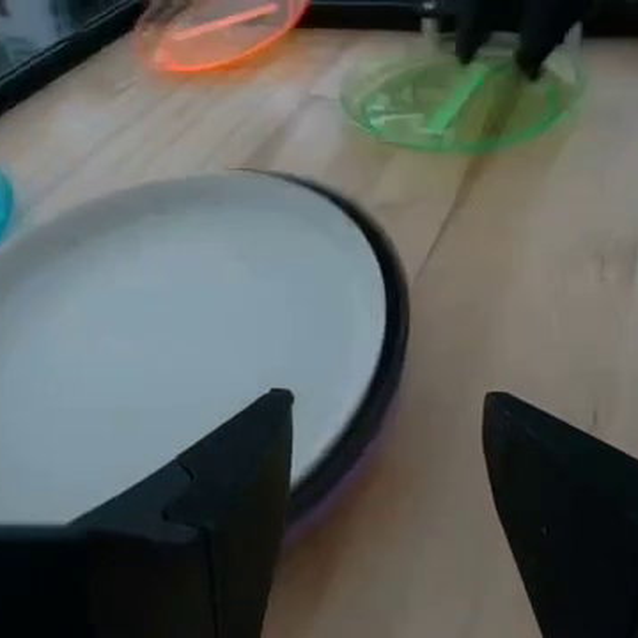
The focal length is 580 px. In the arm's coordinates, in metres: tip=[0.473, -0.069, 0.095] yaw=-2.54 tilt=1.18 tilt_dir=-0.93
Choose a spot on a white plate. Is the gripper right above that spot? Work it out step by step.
White plate: at (190, 298)
Where the gripper would land: (407, 620)
Gap right in the image ≈ -0.087 m
Gap up in the image ≈ 0.128 m
Image right, in the arm's axes = (cos(yaw), sin(yaw)) = (cos(-2.54), sin(-2.54)) = (-0.824, -0.566)
Image up, in the arm's axes = (-sin(yaw), cos(yaw)) = (0.566, -0.824)
Move = gap right * image right + gap up * image up = -0.087 * (-0.824, -0.566) + 0.128 * (0.566, -0.824) = (0.144, -0.056) m
New position = tip + move = (0.473, -0.069) + (0.144, -0.056) = (0.617, -0.125) m
Distance to move = sqrt(0.144^2 + (-0.056)^2) = 0.155 m
Lined up (within 0.02 m)? 0.155 >= 0.02, so no
